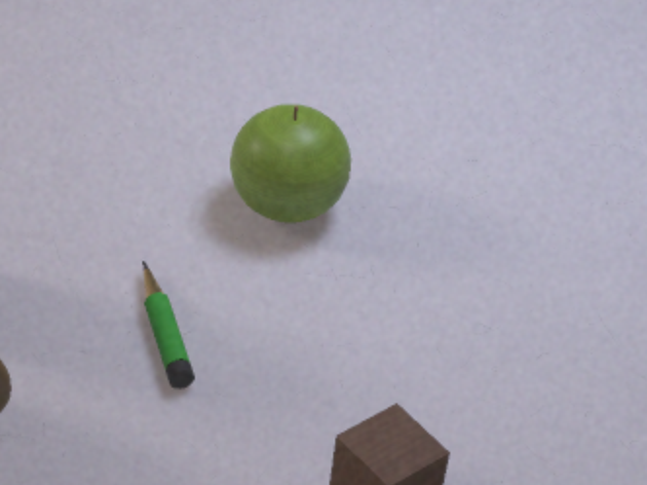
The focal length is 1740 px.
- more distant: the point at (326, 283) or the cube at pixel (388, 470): point at (326, 283)
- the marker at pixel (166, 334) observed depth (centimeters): 107.8
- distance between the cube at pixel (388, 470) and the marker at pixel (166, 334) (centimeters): 18.3
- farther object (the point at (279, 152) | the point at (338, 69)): point at (338, 69)
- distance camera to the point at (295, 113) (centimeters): 115.1
